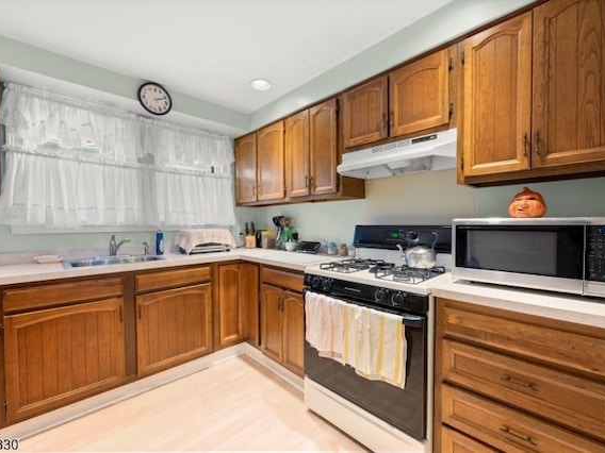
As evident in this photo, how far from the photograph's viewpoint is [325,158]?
2.30 m

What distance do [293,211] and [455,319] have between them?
81.2 inches

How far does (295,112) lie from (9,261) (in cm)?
248

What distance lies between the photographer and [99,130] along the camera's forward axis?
235 centimetres

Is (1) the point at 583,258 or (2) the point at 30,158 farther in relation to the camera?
(2) the point at 30,158

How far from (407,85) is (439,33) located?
0.30 meters

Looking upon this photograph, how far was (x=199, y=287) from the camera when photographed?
2.40 metres

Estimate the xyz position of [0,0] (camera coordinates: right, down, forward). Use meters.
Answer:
(-1.62, -1.22, 1.51)

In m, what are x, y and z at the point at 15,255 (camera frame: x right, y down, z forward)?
(-2.09, 0.21, 2.05)

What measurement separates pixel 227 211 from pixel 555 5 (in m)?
2.90

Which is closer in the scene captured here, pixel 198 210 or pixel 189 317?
pixel 189 317

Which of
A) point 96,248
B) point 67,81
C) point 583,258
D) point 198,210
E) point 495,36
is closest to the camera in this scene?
point 583,258

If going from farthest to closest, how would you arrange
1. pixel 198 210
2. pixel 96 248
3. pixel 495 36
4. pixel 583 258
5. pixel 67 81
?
pixel 198 210 → pixel 96 248 → pixel 67 81 → pixel 495 36 → pixel 583 258

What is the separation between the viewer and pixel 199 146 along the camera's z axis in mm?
2959

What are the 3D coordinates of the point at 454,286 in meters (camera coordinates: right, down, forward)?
(0.74, 0.29, 1.37)

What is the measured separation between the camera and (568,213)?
4.82ft

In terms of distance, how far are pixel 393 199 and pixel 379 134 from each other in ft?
1.76

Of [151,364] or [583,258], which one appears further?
[151,364]

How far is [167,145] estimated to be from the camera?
2.74m

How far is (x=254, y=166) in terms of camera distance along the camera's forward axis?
3047 millimetres

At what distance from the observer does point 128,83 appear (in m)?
2.28

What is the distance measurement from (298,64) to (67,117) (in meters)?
1.86

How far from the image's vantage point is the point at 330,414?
176 centimetres
